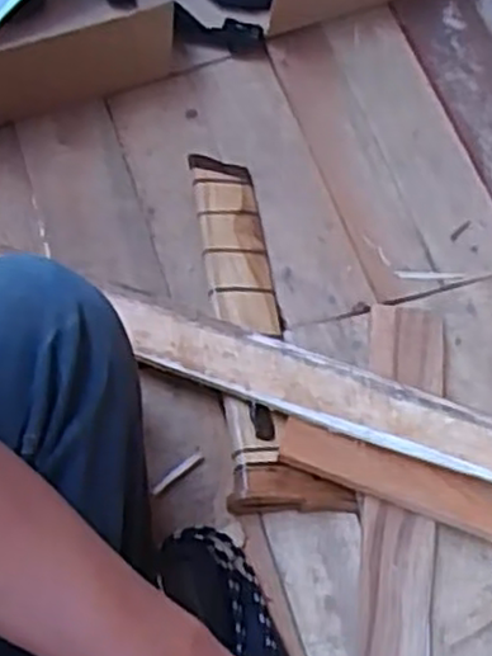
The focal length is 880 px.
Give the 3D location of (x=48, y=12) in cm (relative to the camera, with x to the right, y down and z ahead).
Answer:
(-21.0, -33.5, 94.8)

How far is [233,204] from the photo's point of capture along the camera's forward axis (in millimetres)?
800

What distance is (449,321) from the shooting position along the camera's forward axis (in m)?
0.769

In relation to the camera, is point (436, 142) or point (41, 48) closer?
point (41, 48)

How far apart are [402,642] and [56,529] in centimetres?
30.6

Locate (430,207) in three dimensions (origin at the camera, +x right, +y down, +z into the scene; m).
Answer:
(0.171, -0.111, 0.826)

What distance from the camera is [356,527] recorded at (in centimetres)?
67.1

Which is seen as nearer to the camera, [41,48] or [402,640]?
[402,640]

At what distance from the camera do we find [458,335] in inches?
30.08

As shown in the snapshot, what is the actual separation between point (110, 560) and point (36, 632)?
0.156 feet

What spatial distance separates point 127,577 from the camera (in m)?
0.422

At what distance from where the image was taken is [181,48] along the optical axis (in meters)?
0.909

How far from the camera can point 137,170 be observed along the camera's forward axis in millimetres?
842

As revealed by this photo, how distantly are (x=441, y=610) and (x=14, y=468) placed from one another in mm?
369

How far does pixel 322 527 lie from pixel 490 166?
398mm

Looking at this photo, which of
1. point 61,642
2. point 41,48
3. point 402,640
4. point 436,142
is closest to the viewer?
point 61,642

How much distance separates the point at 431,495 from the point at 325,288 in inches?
8.41

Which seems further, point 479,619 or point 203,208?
point 203,208

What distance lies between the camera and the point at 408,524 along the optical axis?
65.6 centimetres

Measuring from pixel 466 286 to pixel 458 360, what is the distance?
7.5cm

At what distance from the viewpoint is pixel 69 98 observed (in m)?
0.840

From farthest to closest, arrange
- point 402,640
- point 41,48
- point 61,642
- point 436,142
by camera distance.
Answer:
1. point 436,142
2. point 41,48
3. point 402,640
4. point 61,642

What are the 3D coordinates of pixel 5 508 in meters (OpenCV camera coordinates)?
(-0.111, 0.084, 0.404)
